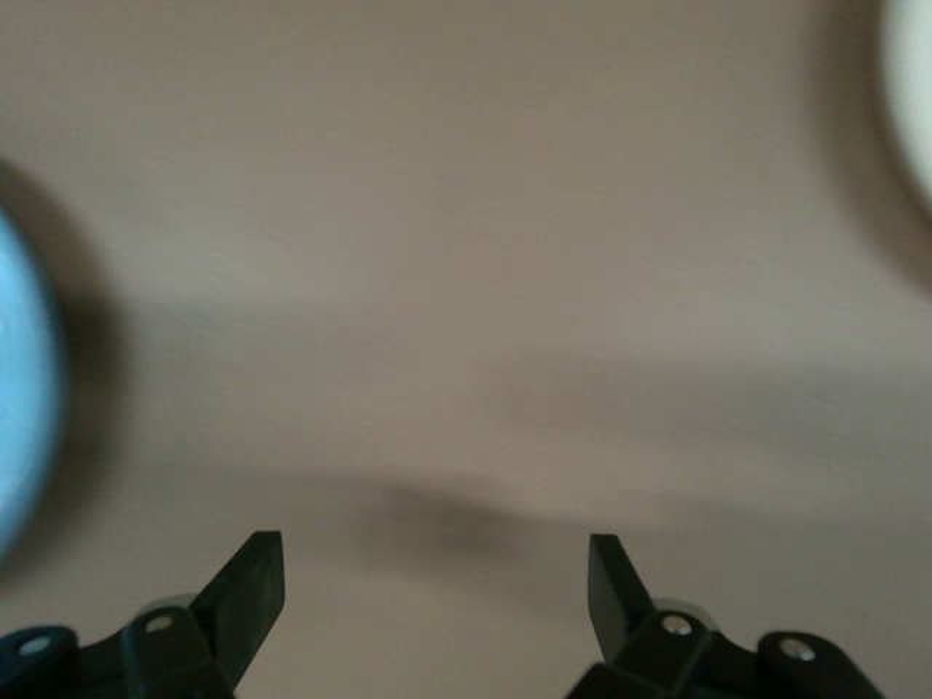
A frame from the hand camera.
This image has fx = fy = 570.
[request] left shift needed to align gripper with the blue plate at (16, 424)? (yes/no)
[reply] Yes
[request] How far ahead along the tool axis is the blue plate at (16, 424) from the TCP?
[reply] Approximately 5.1 centimeters
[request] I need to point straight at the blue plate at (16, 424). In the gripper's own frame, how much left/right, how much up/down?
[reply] Left: 16.2 centimeters, up: 3.2 centimeters
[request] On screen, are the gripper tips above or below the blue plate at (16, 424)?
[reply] Below
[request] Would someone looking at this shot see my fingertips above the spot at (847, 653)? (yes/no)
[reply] Yes
